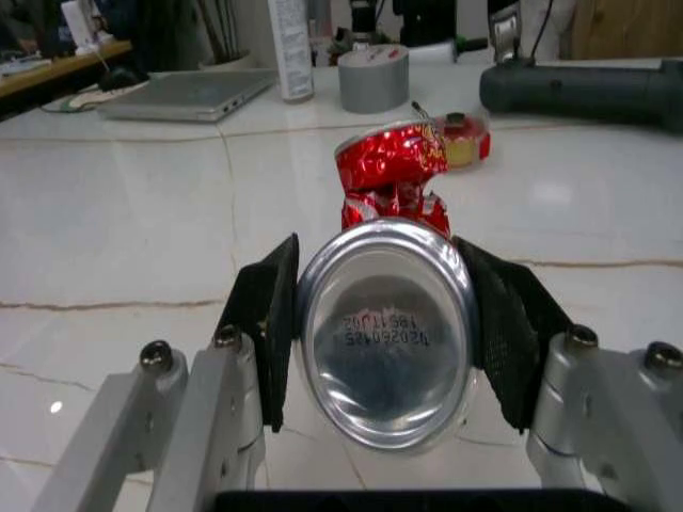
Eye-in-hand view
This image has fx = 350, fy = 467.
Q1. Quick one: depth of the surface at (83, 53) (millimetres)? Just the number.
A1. 1529

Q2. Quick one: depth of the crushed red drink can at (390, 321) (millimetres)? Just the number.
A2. 109

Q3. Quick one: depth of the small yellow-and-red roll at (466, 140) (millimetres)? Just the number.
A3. 315

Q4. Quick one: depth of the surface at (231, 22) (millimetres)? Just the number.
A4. 2436

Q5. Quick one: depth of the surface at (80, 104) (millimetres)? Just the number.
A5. 756

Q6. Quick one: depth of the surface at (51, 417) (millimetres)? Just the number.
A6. 201

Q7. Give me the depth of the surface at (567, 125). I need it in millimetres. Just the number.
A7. 364

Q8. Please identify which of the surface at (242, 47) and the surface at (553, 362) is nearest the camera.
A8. surface at (553, 362)

